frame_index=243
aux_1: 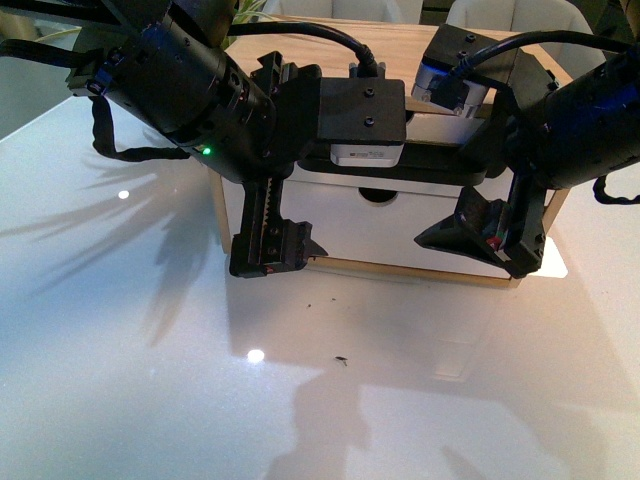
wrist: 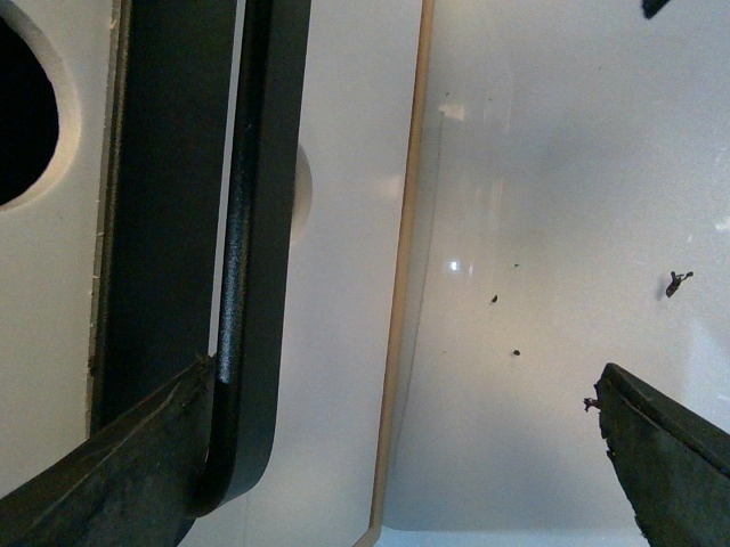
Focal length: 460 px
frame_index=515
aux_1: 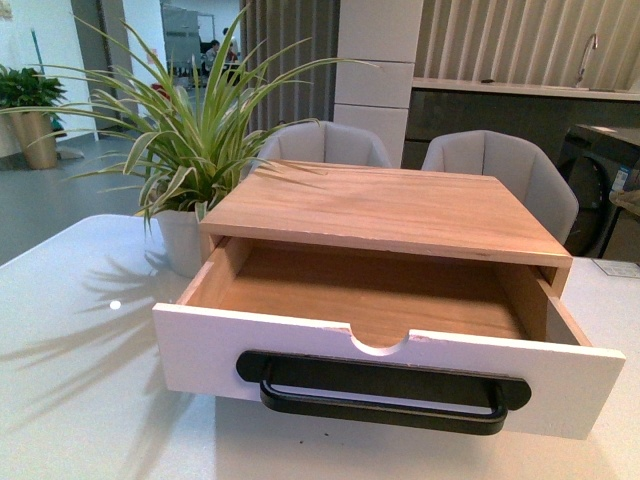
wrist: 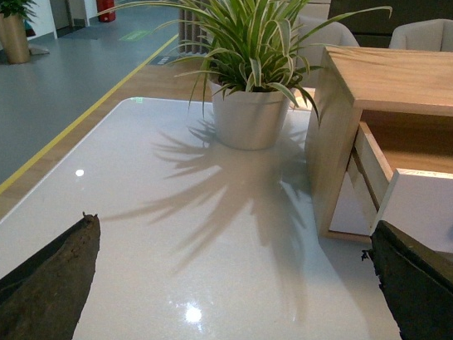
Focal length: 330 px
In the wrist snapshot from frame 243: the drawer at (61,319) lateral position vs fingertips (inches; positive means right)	-2.7
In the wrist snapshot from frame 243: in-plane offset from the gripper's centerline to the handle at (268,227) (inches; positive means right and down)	(-1.1, -1.3)
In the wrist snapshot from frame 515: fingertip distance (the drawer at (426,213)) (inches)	9.7
